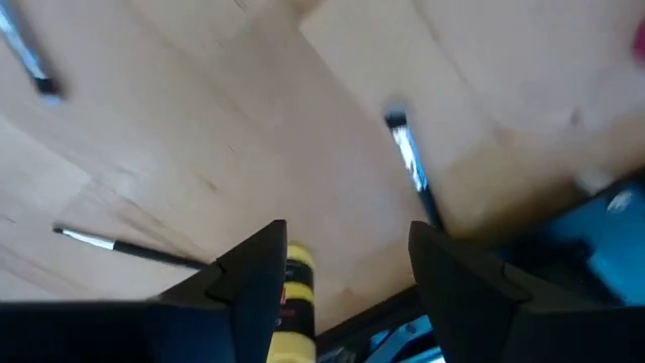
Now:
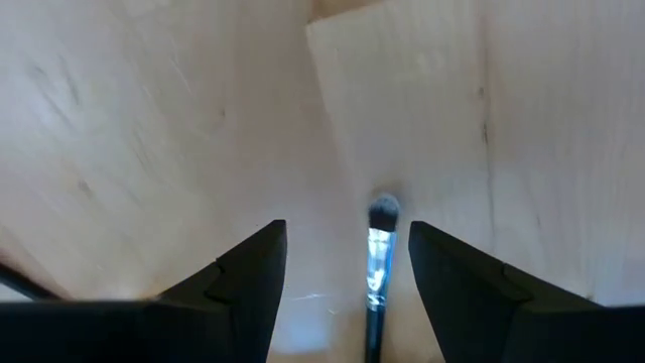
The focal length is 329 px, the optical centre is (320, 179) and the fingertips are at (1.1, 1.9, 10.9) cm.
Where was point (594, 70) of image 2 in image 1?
out of view
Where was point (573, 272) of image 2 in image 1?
[553, 104]
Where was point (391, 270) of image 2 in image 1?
[418, 152]
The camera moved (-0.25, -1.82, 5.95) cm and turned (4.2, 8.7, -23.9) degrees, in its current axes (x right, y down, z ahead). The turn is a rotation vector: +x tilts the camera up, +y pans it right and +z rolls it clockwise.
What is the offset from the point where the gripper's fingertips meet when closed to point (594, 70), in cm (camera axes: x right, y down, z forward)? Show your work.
Match in image 1: out of view, so can't triangulate
Estimated depth ≈ 9.1 cm
Right of the camera = (x - centre x) · depth / focal length = (594 - 320) · 9.1 / 329 = 7.6 cm
Down from the camera = (y - centre y) · depth / focal length = (70 - 179) · 9.1 / 329 = -3.0 cm
From the fingertips = (right, down, depth) - fingertips = (7.6, -3.0, 9.1) - (1.1, 1.9, 10.9) = (6.5, -4.9, -1.8) cm
If I closed now, would that point be between the fingertips? no
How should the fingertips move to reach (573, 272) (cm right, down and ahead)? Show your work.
Match in image 1: (553, 104)
Lens distortion: small
With the camera's turn undone = (553, 104) rotated by (-4.2, -8.7, 23.9) degrees = (490, 215)
Parallax in x = 490 - 573 = -83 px
Pixels from centre = 490 - 320 = 170 px
Depth = (focal length · move right - pixels from centre · move ahead) / parallax = (329 · (-0.25) - 170 · 5.95) / (-83) = (-82.25 - 1011.5) / (-83) = -1093.75 / (-83) = 13.2 cm
Right of the camera ≈ 10.3 cm
Down from the camera ≈ 3.8 cm
From the fingertips = (right, down, depth) - fingertips = (10.3, 3.8, 13.2) - (1.1, 1.9, 10.9) = (9.2, 1.9, 2.3) cm
If I closed now, would that point be between the fingertips? no
